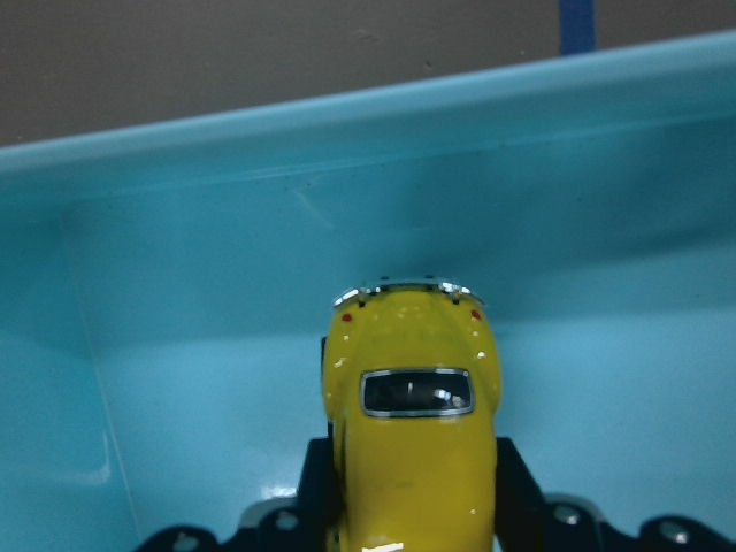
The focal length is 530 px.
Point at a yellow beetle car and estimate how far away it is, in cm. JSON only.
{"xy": [412, 373], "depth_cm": 13.4}
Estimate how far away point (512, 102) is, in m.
0.096
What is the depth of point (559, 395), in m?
0.184
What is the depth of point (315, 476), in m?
0.133
